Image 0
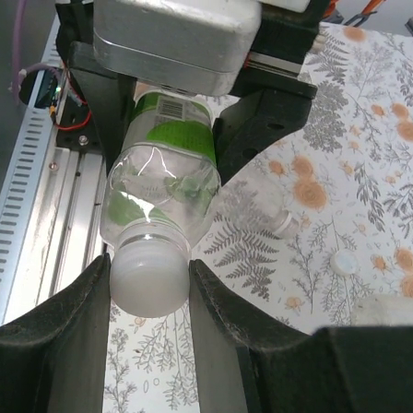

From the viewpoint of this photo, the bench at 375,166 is 51.5 centimetres away.
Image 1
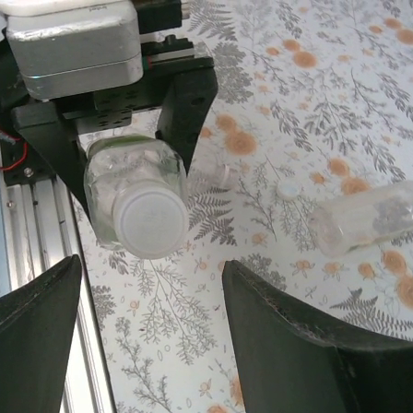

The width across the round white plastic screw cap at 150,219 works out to 3.1 centimetres.
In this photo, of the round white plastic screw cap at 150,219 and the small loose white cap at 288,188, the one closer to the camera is the round white plastic screw cap.
